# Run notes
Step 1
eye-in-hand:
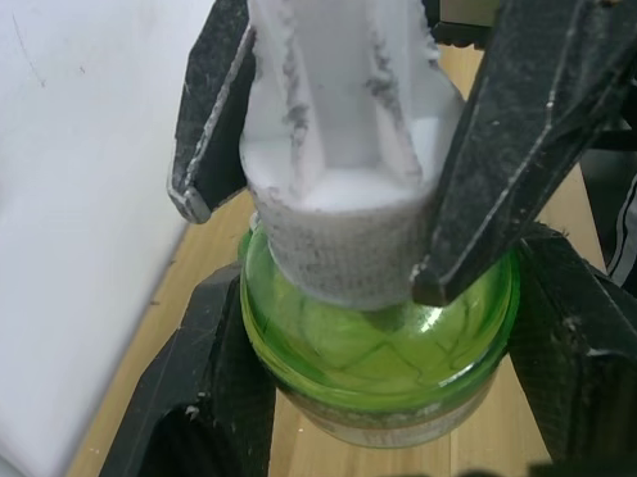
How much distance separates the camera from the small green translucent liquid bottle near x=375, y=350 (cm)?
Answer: 6.8 centimeters
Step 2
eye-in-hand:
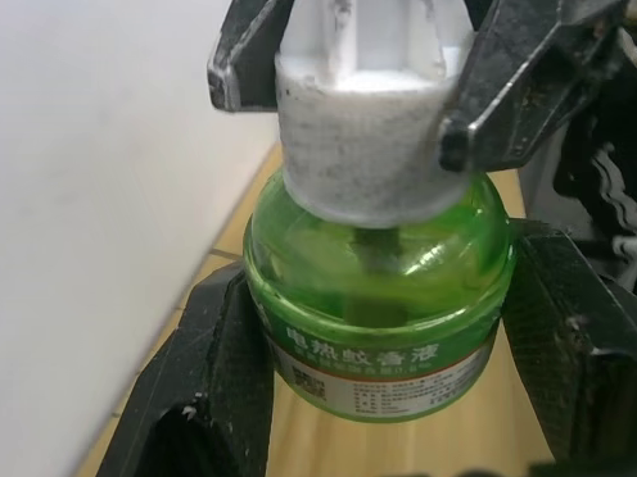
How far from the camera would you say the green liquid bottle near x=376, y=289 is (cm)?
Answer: 6.6 centimeters
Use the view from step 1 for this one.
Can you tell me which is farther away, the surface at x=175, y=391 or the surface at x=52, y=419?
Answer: the surface at x=52, y=419
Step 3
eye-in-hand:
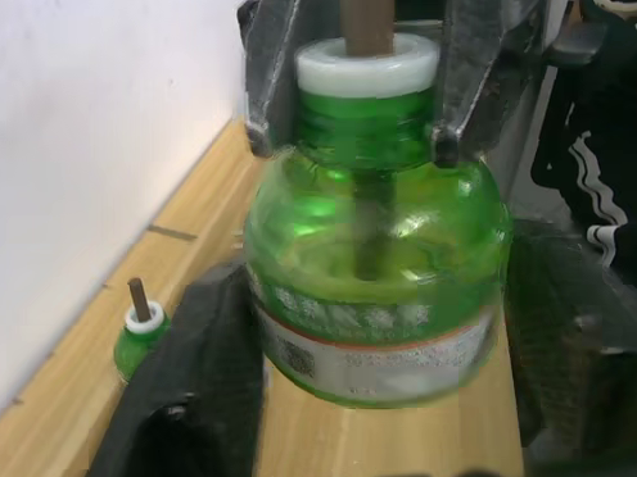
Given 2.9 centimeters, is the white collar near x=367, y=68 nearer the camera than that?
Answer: no
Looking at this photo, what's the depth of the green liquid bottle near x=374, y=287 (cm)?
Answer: 7.3 centimeters
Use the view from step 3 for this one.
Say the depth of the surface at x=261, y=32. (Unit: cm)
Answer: 7.5 centimeters
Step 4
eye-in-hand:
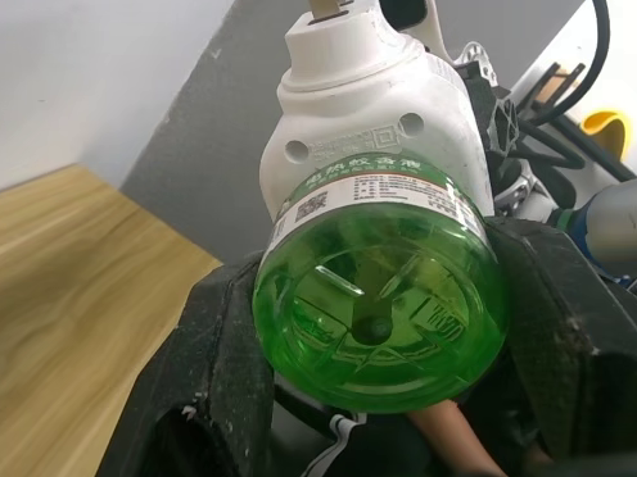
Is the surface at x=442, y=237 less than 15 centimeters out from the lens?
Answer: yes
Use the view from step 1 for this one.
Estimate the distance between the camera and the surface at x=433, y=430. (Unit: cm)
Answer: 7.4 centimeters
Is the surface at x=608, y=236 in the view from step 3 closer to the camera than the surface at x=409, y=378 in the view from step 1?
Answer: no
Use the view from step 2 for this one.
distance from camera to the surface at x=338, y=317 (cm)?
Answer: 6.8 centimeters
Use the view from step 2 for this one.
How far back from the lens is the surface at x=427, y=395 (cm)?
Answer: 7.4 centimeters
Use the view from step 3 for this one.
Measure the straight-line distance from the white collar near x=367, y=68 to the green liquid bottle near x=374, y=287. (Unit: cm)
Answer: 3.1 centimeters
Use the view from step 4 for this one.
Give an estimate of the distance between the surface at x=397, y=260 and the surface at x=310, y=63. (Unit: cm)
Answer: 5.2 centimeters
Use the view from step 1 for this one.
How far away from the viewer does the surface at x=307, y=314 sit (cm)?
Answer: 7.0 centimeters
